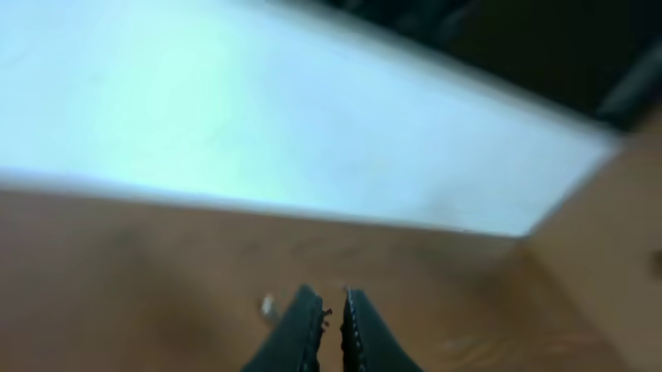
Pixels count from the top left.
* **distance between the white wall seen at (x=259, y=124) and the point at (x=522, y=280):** 752 mm
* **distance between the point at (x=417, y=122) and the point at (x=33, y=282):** 634 mm
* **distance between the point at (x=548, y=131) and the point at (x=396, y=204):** 385 mm
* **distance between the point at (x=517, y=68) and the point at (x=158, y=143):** 728 mm
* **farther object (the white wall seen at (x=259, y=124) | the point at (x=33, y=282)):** the white wall seen at (x=259, y=124)
